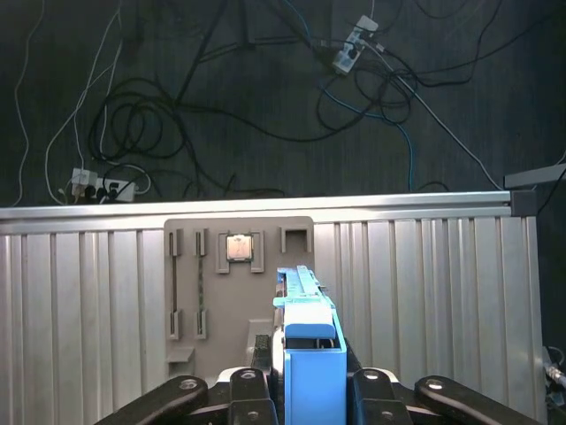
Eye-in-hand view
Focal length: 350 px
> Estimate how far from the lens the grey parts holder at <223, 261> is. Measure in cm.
47.1 cm or so.
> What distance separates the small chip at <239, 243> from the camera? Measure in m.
Around 0.468 m.
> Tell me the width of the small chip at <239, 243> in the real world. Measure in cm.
Close to 3.4 cm.
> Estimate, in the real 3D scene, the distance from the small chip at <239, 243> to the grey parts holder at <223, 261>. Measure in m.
About 0.033 m apart.
